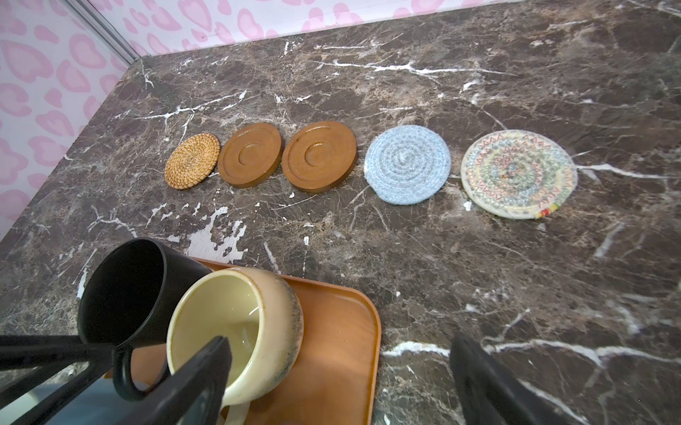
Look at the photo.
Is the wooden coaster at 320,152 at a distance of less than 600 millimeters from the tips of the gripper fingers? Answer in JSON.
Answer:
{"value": true}
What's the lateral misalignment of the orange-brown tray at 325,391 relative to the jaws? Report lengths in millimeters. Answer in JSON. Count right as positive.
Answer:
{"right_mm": -10}
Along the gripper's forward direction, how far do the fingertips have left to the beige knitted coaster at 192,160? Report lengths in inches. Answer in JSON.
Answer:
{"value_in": 13.4}
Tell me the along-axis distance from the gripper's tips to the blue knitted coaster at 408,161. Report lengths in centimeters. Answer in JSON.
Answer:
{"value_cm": 22.9}
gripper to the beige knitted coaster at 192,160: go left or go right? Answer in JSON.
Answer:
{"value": "left"}
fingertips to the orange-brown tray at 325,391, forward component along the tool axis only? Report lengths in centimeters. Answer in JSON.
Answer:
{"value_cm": 6.7}
